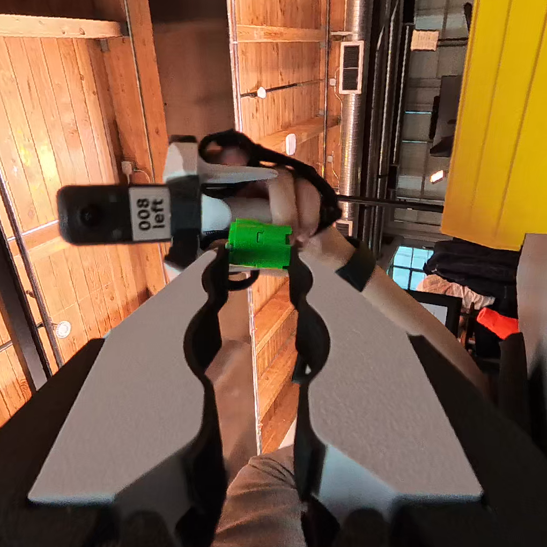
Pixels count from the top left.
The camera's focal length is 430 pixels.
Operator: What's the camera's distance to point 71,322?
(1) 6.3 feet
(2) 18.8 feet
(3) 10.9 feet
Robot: (3)
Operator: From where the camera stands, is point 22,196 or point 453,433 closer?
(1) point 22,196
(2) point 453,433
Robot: (2)
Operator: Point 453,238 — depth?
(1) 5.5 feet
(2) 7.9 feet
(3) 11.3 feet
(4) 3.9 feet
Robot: (3)
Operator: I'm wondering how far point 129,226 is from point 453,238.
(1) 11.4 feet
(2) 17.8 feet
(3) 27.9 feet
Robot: (1)
